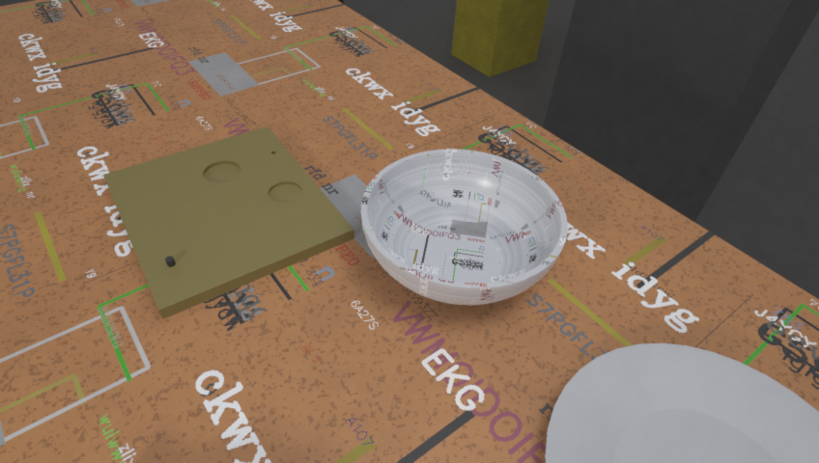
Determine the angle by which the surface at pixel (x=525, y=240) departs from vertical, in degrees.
46°
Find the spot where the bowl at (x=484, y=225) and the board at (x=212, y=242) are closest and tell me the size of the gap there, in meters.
0.025 m
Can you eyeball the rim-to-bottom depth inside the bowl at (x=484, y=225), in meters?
0.054 m
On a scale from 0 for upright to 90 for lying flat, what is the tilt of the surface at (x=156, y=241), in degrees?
90°
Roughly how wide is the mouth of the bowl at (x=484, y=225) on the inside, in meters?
0.151 m
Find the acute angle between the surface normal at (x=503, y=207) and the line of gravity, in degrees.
48°
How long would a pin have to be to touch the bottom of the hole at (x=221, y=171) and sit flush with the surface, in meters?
0.004 m
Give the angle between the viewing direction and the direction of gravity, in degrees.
46°
